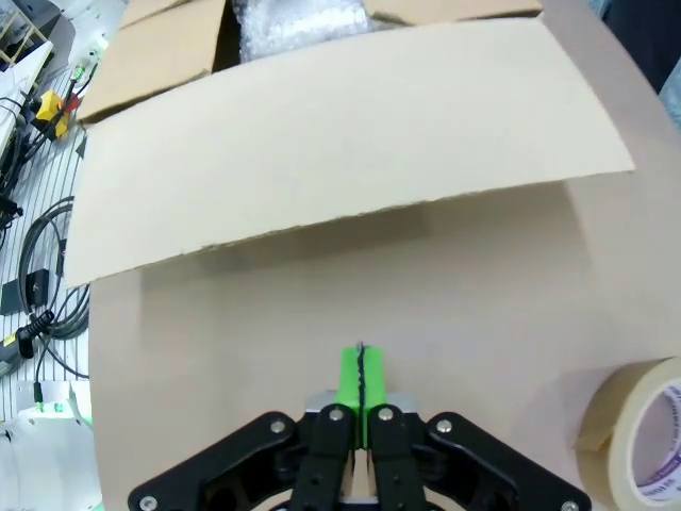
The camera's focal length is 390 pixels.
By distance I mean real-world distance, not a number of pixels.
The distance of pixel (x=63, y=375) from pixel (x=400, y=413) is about 566 millimeters.
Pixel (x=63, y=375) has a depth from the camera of 445 millimeters.
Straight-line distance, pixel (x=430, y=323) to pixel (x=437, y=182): 112 millimeters.
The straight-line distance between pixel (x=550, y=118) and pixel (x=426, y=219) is 121 millimeters.
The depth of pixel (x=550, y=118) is 169 millimeters.
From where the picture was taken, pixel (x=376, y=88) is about 191 millimeters away.
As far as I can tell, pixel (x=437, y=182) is 167 millimeters from the camera.
